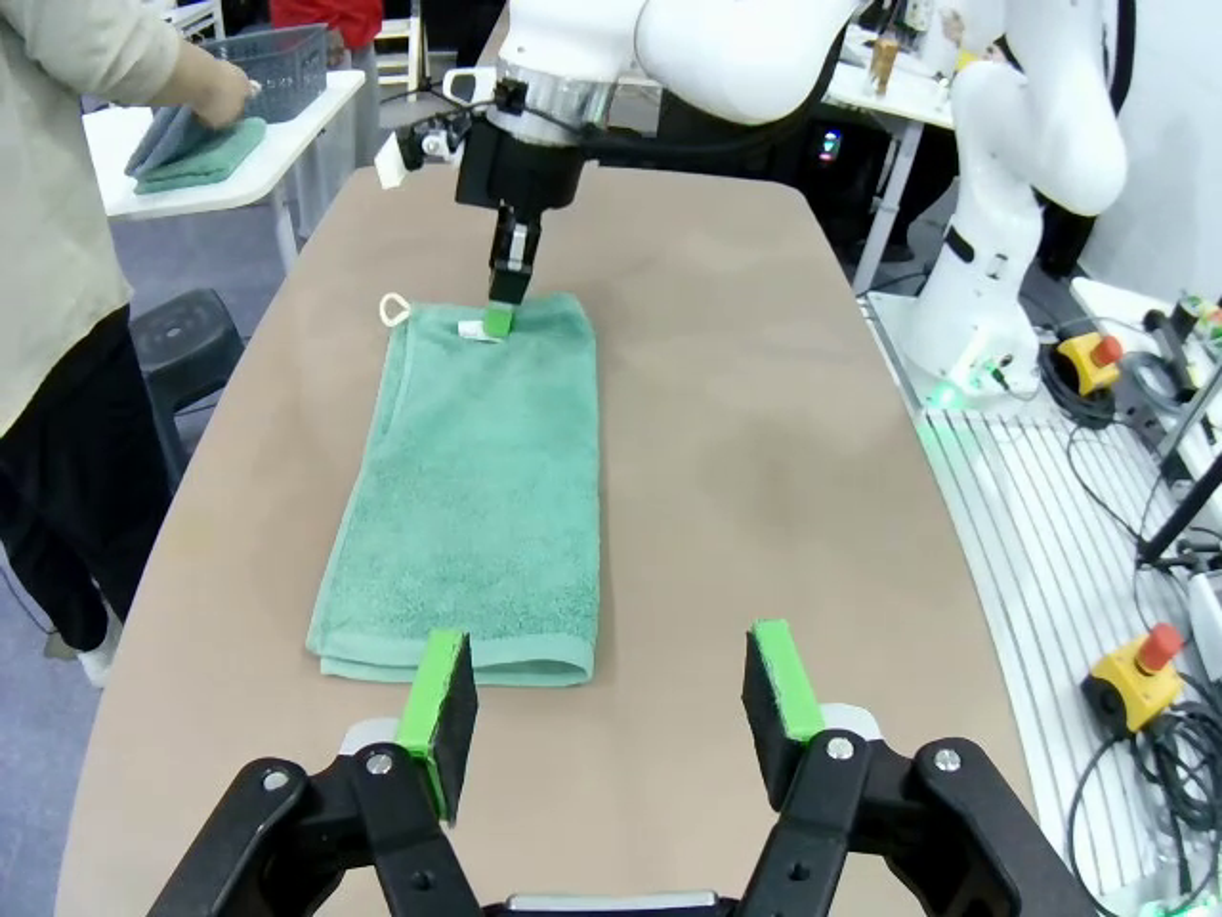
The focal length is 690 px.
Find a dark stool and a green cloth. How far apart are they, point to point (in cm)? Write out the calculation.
Dark stool: pixel (188, 342), depth ≈ 127.6 cm
Green cloth: pixel (468, 530), depth ≈ 46.1 cm
Gap across the image ≈ 86.2 cm
Depth gap = 127.6 − 46.1 = 81.5 cm
Total distance = √(gap across the image² + depth gap²) = √(86.2² + 81.5²) = 118.6 cm
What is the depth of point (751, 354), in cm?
61.0
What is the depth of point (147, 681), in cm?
36.0
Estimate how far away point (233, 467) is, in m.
0.48
